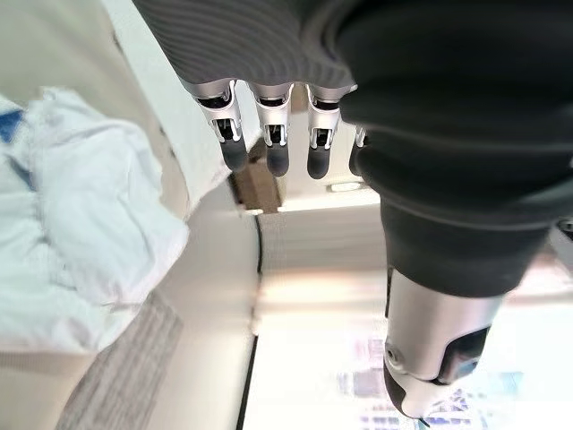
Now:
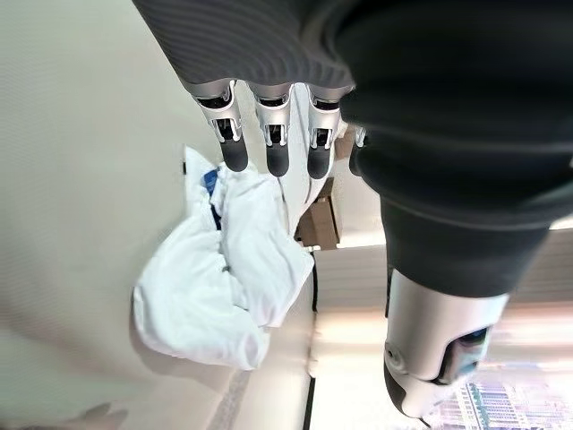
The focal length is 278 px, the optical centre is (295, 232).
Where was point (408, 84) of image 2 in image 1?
on the gripper
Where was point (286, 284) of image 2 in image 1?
[138, 257]
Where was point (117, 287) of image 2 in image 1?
out of view
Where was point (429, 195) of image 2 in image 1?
on the gripper
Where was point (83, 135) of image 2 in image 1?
out of view
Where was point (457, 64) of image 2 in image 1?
on the gripper
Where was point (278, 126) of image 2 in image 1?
on the gripper
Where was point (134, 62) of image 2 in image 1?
out of view
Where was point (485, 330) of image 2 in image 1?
on the gripper
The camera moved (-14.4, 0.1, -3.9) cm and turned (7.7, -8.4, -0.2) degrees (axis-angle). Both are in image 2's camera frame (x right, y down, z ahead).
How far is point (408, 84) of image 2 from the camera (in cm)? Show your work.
Same point in image 1: it moves with the camera, so can't triangulate
Estimated depth ≈ 4.7 cm
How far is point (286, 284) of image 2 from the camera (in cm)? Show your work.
Same point in image 1: (138, 257)
Lens distortion: small
Corrected for the turn = (138, 257) rotated by (-7.7, 8.4, 0.2) degrees = (185, 292)
Parallax in x = 185 − 286 = -101 px
Pixels from centre = 185 − 295 = -110 px
Depth = (focal length × move right − pixels from centre × move ahead) ÷ parallax = (278 × (-14.4) − (-110) × (-3.9)) ÷ (-101) = (-4003.2 − 429) ÷ (-101) = -4432.2 ÷ (-101) = 43.9 cm
